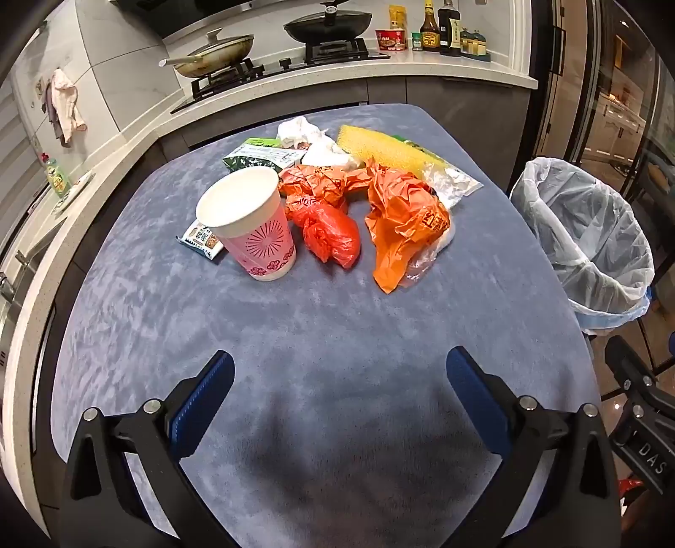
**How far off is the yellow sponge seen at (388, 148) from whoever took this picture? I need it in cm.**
approximately 24.9 cm

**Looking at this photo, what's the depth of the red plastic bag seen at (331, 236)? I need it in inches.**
approximately 8.2 in

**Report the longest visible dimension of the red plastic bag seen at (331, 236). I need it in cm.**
approximately 6.9 cm

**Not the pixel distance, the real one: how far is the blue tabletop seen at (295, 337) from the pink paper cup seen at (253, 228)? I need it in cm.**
approximately 8.8 cm

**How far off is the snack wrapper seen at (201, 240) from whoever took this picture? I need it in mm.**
approximately 265 mm

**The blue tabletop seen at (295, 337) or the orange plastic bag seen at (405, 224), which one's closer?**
the orange plastic bag

